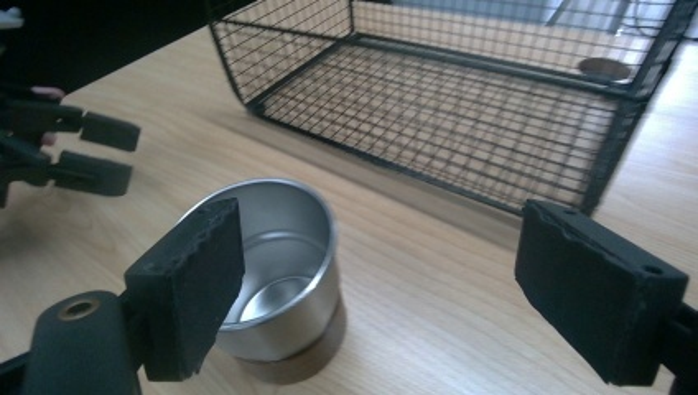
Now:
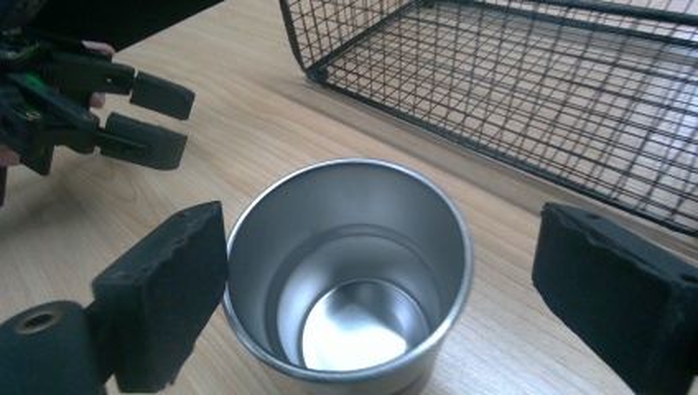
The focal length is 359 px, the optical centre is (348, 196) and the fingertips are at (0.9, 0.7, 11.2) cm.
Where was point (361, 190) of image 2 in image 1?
[271, 202]
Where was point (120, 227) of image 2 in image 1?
[78, 253]
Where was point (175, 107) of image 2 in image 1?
[122, 141]
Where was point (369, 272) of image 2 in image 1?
[292, 271]
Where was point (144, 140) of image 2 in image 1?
[94, 172]
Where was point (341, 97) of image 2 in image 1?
[277, 128]
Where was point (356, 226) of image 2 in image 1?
[273, 232]
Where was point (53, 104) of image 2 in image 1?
[8, 145]
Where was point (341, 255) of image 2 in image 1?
[266, 258]
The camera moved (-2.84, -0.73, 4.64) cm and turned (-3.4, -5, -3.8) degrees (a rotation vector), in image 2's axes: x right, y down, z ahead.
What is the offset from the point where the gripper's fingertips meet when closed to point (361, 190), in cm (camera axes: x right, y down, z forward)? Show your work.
Same point in image 1: (271, 202)
Lens distortion: small
Without the rotation = (271, 202) rotated by (3.4, 5, 3.8) degrees = (304, 177)
Disparity in x = 304 - 361 = -57 px
Pixels from centre = 304 - 348 = -44 px
Depth = (focal length * move right - pixels from centre * move ahead) / disparity = (359 * (-2.84) - (-44) * 4.64) / (-57) = (-1019.56 - (-204.16)) / (-57) = -815.4 / (-57) = 14.3 cm
Right of the camera = (x - centre x) * depth / focal length = (361 - 348) * 14.3 / 359 = 0.5 cm
Down from the camera = (y - centre y) * depth / focal length = (190 - 196) * 14.3 / 359 = -0.2 cm
From the fingertips = (right, down, depth) - fingertips = (0.5, -0.2, 14.3) - (0.9, 0.7, 11.2) = (-0.4, -0.9, 3.1) cm
Is that point where the fingertips would close? no
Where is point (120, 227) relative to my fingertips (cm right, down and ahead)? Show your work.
Same point in image 1: (78, 253)
Lens distortion: small
Without the rotation = (78, 253) rotated by (3.4, 5, 3.8) degrees = (123, 213)
Disparity in y = 213 - 227 = -14 px
Pixels from centre = 213 - 196 = 17 px
Depth = (focal length * move down - pixels from centre * move ahead) / disparity = (359 * (-0.73) - 17 * 4.64) / (-14) = (-262.07 - 78.88) / (-14) = -340.95 / (-14) = 24.4 cm
Right of the camera = (x - centre x) * depth / focal length = (120 - 348) * 24.4 / 359 = -15.5 cm
Down from the camera = (y - centre y) * depth / focal length = (227 - 196) * 24.4 / 359 = 2.1 cm
From the fingertips = (right, down, depth) - fingertips = (-15.5, 2.1, 24.4) - (0.9, 0.7, 11.2) = (-16.4, 1.4, 13.2) cm
Is that point where the fingertips would close? no
